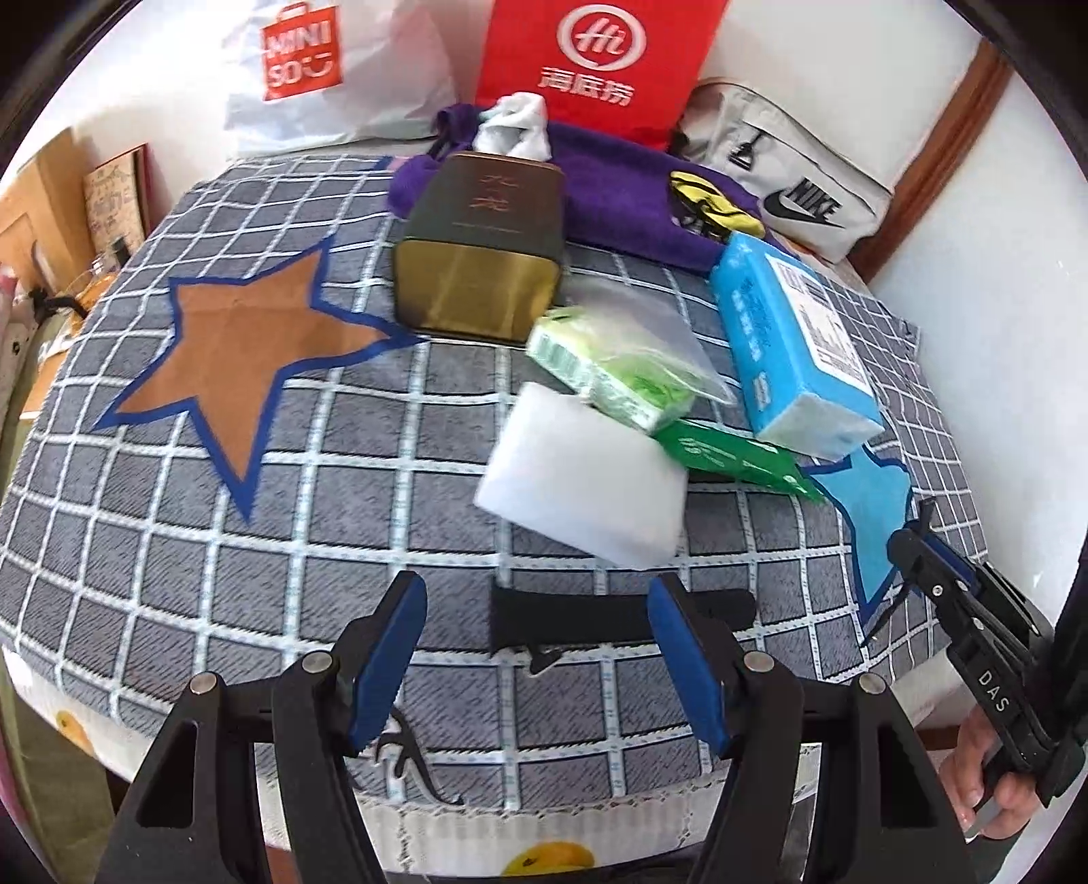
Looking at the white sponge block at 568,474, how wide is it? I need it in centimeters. Probably around 5 cm.
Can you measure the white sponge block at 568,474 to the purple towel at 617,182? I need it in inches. 14 in
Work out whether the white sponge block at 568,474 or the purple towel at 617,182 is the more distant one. The purple towel.
